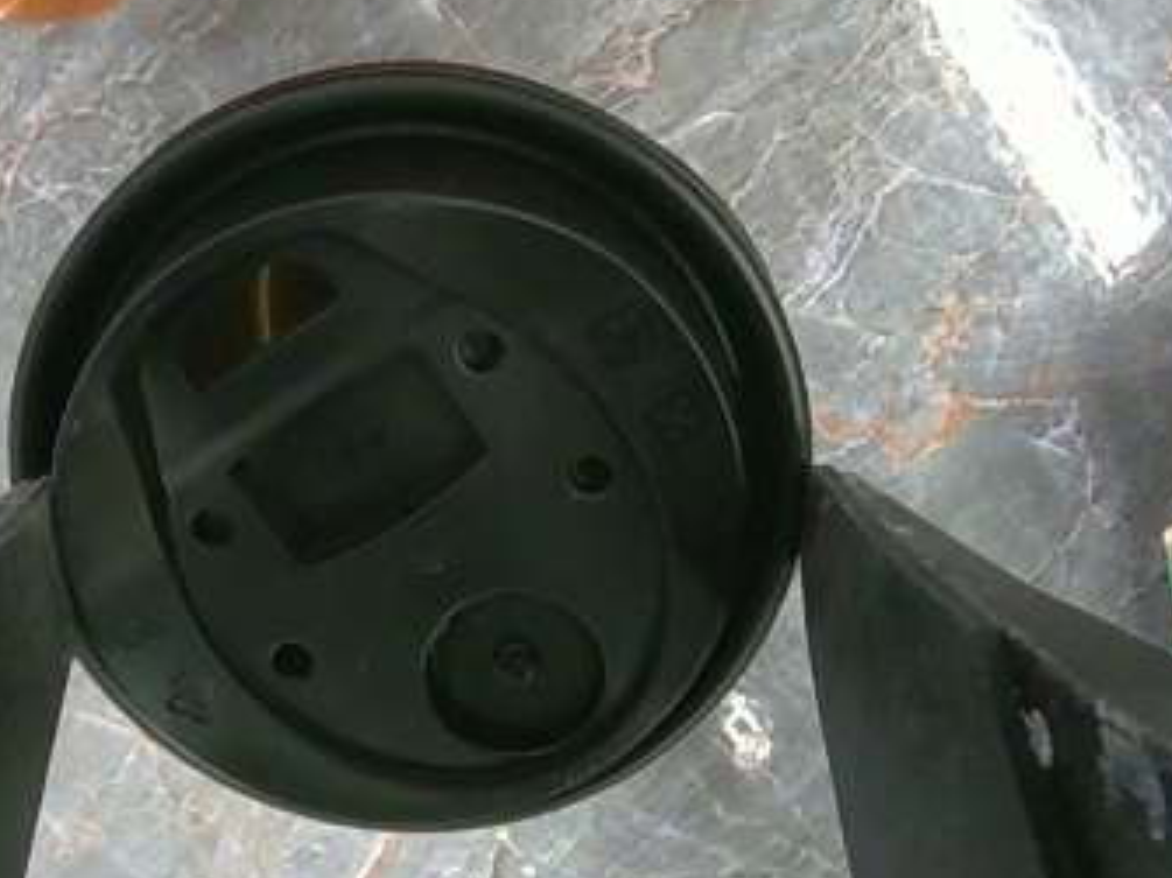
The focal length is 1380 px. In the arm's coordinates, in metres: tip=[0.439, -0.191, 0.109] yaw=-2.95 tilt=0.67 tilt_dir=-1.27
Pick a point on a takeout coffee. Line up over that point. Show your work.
Takeout coffee: at (407, 421)
Spot straight below the gripper: (442, 512)
Error right in the picture ≈ -0.003 m
Error up in the picture ≈ 0.013 m
Picture right, in the arm's axes = (cos(yaw), sin(yaw)) = (cos(-2.95), sin(-2.95)) = (-0.982, -0.190)
Picture up, in the arm's axes = (-sin(yaw), cos(yaw)) = (0.190, -0.982)
Move = error right × picture right + error up × picture up = -0.003 × (-0.982, -0.190) + 0.013 × (0.190, -0.982) = (0.005, -0.012) m
Goal = tip + move = (0.439, -0.191) + (0.005, -0.012) = (0.444, -0.203) m
Length of the move = √(0.005² + (-0.012)²) = 0.013 m
Lined up already (within 0.02 m)? 0.013 < 0.02, so yes
